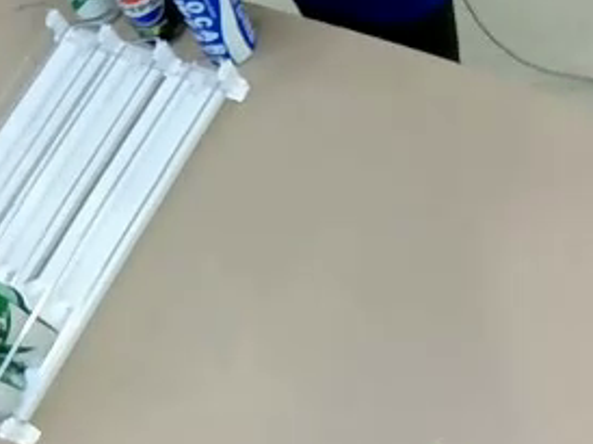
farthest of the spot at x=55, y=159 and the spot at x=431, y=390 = spot at x=55, y=159
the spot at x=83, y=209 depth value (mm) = 700
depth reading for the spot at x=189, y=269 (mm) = 654
